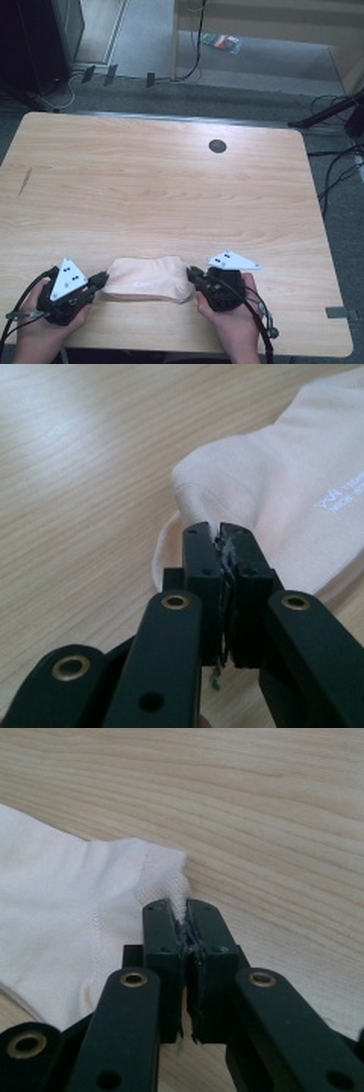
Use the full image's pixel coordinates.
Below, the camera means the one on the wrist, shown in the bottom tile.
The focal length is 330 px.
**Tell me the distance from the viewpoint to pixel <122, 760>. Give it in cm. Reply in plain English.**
Approximately 21.1 centimetres.

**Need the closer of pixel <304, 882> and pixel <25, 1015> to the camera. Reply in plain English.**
Pretty sure it's pixel <25, 1015>.

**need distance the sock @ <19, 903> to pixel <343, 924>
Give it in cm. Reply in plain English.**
I'd say 13.8 centimetres.

